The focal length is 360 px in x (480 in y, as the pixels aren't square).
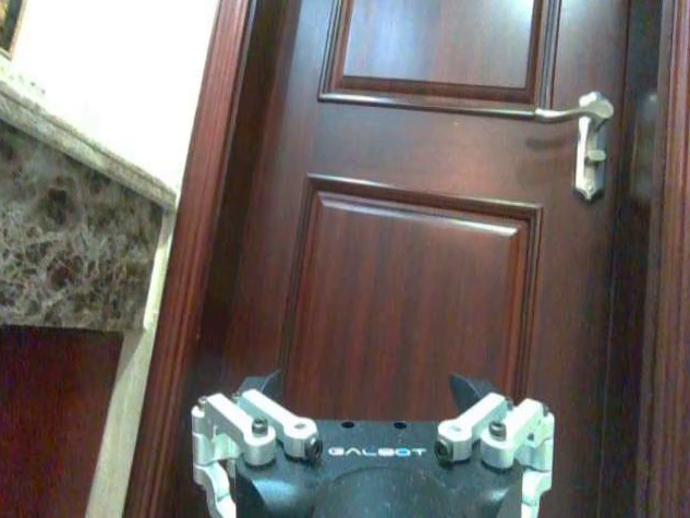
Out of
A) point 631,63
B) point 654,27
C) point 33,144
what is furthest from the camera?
point 631,63

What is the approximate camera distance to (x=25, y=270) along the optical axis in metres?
0.438

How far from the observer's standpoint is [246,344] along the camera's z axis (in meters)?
0.693

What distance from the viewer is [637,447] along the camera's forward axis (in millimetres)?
453

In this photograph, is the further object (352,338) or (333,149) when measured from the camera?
(333,149)

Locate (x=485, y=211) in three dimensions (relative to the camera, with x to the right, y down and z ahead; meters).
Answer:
(0.253, -0.065, 0.630)

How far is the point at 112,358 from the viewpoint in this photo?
621 millimetres

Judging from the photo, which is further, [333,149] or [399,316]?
[333,149]

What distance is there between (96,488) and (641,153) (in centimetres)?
99.0

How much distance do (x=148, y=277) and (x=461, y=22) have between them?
0.689 m

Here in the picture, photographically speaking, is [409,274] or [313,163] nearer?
[409,274]

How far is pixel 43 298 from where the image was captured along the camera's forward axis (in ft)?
1.509

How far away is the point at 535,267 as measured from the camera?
0.598 metres

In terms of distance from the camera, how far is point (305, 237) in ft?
2.293

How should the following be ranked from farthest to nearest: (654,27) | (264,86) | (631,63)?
(264,86) > (631,63) > (654,27)

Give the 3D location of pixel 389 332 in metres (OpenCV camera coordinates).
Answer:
(0.082, 0.099, 0.641)

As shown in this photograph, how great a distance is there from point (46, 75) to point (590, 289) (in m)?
1.095

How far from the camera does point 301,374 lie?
0.665 meters

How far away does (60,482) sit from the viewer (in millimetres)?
577

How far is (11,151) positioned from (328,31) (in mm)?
559

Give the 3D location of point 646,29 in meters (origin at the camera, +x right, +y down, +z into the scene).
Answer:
(0.486, -0.276, 0.563)

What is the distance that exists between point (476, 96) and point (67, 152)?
2.124 feet

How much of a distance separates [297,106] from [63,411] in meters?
0.576
